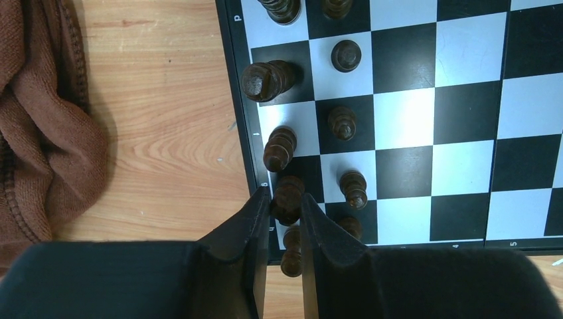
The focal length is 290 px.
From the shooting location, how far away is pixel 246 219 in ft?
0.327

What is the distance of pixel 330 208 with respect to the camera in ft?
0.588

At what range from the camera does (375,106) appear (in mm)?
156

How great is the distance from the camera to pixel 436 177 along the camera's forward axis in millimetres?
165

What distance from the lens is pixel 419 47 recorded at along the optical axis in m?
0.144

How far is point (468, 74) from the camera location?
5.72 inches

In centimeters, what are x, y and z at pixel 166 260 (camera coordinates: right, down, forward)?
(-1.4, 1.1, 3.2)

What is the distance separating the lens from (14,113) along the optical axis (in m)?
0.173

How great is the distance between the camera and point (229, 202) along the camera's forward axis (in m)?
0.204

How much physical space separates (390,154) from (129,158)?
17.5 centimetres

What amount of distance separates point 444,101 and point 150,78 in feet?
0.573

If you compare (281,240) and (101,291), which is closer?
(101,291)

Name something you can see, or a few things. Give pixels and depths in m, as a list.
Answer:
- crumpled brown cloth (40, 133): 0.183 m

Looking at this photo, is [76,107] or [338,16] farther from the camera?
[76,107]

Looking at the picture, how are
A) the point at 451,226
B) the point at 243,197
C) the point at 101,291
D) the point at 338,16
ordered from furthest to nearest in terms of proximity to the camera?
the point at 243,197
the point at 451,226
the point at 338,16
the point at 101,291

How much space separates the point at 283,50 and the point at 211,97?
0.058 m

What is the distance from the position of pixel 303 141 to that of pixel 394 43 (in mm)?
69

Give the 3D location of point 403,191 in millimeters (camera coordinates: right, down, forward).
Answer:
(69, 17, 170)
